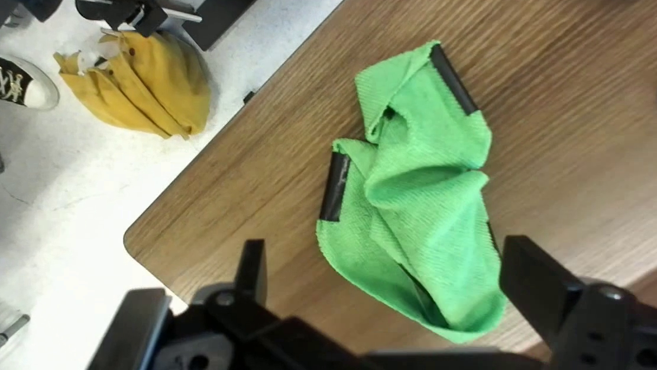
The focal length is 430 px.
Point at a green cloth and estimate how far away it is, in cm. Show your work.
Pixel: (408, 242)
Endpoints: (392, 57), (415, 320)
Span in the image = sqrt((415 - 392)^2 + (320 - 57)^2) = 264 px
True span: about 18.2 cm
Distance = focal length * true span / span in the image = 430 * 18.2 / 264 = 29.6 cm
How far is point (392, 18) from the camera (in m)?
0.267
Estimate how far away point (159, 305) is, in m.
0.109
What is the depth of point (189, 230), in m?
0.342
